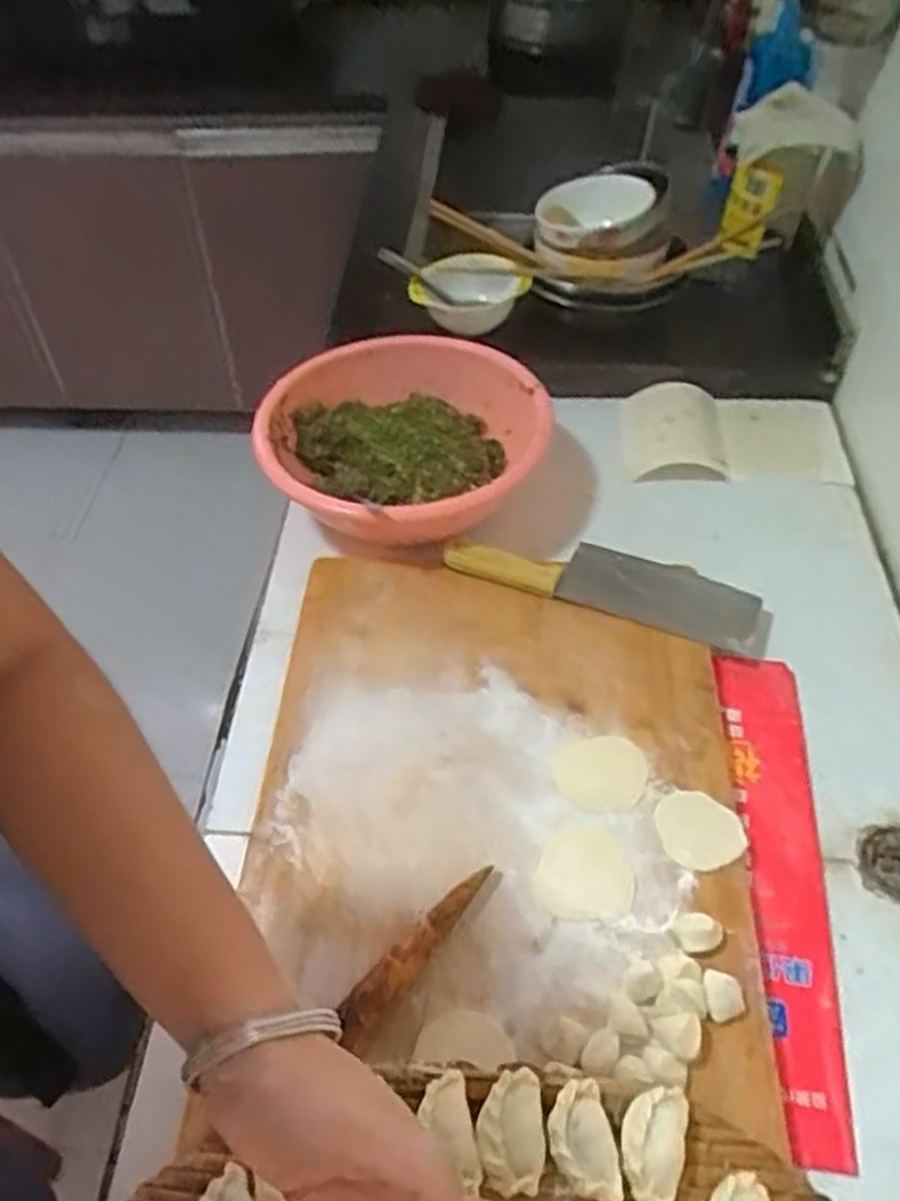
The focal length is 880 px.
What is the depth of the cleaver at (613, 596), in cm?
82.4
